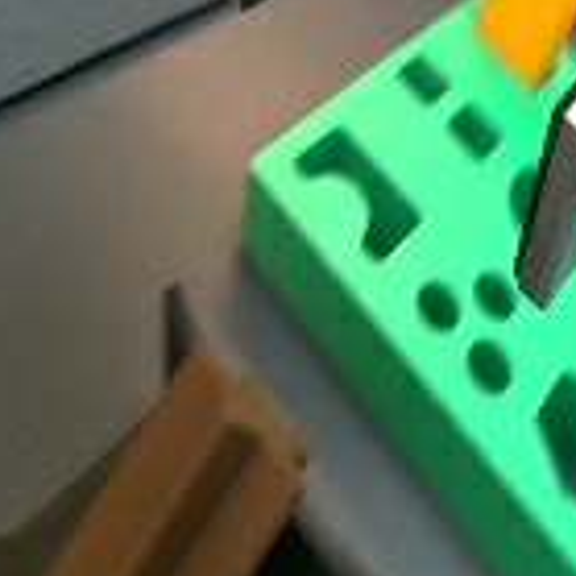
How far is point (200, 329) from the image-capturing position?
1.106ft

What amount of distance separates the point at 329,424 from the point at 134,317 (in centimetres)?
10.5

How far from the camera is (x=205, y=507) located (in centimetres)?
21.2

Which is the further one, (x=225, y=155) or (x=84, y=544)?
(x=225, y=155)

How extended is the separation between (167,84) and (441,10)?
0.723 ft

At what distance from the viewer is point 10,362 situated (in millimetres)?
315

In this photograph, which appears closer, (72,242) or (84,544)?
(84,544)

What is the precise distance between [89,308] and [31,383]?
0.123 ft

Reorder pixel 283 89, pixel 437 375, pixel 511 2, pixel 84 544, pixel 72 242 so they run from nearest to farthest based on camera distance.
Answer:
1. pixel 84 544
2. pixel 437 375
3. pixel 72 242
4. pixel 511 2
5. pixel 283 89

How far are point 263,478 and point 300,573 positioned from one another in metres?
0.060

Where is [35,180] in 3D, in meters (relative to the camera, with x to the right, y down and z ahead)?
(-0.134, -0.044, 0.360)

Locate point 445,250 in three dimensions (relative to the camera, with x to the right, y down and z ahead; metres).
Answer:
(0.079, -0.014, 0.318)

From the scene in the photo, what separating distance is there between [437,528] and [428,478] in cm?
1.8

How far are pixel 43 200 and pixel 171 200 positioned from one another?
66 millimetres

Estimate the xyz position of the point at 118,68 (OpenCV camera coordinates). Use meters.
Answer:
(-0.104, -0.102, 0.405)

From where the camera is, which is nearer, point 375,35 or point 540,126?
point 540,126

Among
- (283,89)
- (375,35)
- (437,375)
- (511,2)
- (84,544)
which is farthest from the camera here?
(375,35)

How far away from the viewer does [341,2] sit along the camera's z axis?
0.469m

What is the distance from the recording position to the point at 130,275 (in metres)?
0.344

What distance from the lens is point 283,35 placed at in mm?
443

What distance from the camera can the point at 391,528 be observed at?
12.05 inches

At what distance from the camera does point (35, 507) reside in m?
0.289

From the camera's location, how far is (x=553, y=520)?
26.4 cm
